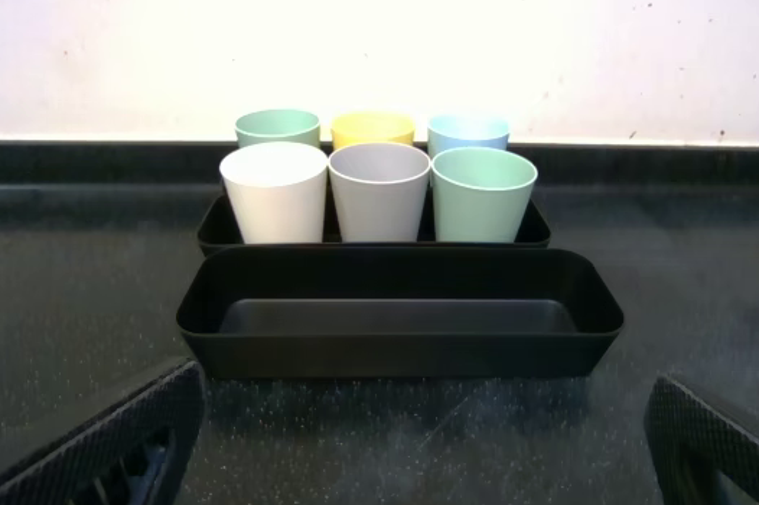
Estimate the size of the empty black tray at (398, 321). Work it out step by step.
Actual size ~ 27.8 cm
Edges: (179, 311), (619, 311)
Size in pixels = 619 - 179 = 440 px
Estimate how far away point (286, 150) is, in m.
0.38
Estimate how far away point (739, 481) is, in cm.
7.1
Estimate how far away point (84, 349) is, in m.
0.31
